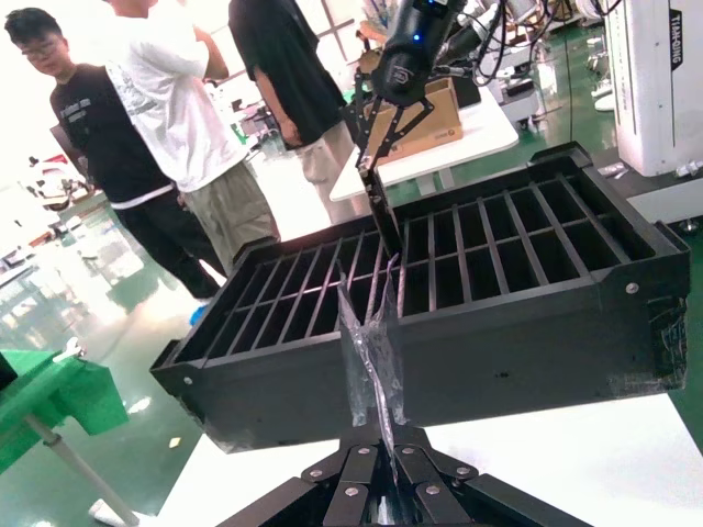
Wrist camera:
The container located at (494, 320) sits 412 mm from the camera.
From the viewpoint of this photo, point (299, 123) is 1795 mm away.
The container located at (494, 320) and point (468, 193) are 314 mm apart.
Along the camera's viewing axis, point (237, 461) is 577 mm out.
